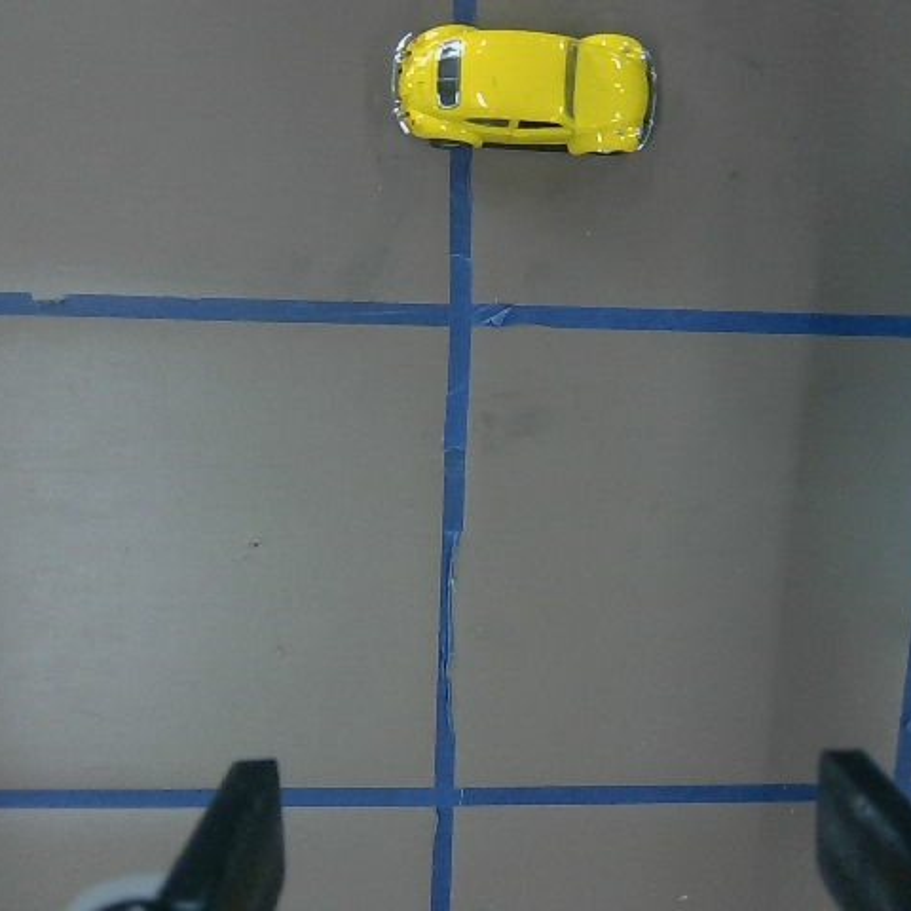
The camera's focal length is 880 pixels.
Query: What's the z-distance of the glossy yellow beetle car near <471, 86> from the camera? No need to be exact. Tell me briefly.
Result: Approximately 0.36 metres.
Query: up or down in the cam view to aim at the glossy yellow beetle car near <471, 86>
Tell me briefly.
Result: Shift up.
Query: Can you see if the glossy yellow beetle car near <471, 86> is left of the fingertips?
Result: yes
